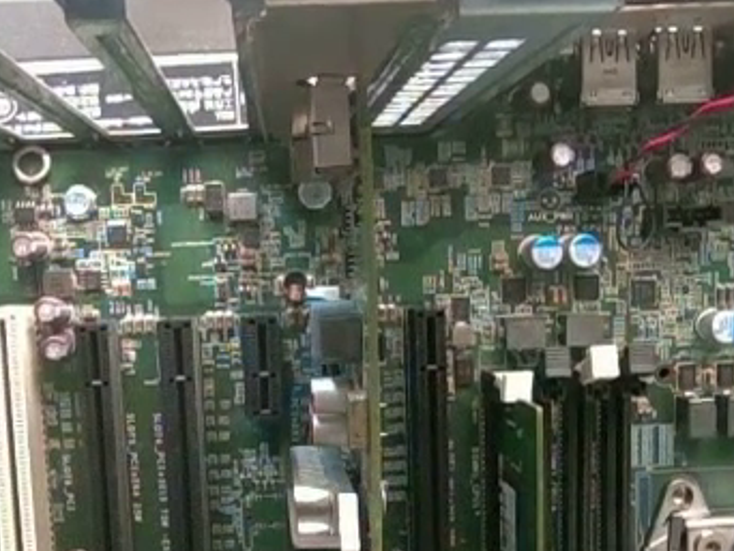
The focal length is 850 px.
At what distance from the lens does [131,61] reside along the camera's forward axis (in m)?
0.13

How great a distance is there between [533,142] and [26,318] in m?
0.13

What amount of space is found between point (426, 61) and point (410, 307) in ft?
0.31

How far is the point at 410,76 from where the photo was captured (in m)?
0.14

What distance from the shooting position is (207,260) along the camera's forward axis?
210 millimetres

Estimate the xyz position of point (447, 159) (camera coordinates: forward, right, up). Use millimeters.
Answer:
(217, 20, 29)

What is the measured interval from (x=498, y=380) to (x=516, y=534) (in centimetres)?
3.8

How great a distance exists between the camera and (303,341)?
21.2 centimetres

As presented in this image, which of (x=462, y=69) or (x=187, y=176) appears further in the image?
(x=187, y=176)

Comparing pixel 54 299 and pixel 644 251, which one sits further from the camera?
pixel 644 251

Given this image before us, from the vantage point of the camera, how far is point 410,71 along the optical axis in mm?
138

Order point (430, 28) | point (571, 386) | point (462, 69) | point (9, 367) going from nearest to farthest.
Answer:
point (430, 28) → point (462, 69) → point (9, 367) → point (571, 386)

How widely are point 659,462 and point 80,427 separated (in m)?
0.15

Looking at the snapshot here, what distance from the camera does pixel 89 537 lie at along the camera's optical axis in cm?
20.7

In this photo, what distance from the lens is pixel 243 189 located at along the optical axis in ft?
0.69

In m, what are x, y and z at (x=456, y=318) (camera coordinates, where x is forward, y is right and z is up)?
(0.218, 0.022, -0.011)

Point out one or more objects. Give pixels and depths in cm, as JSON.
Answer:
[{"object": "motherboard", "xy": [634, 266], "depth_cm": 22.3}]

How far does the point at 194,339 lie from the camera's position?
0.685 feet
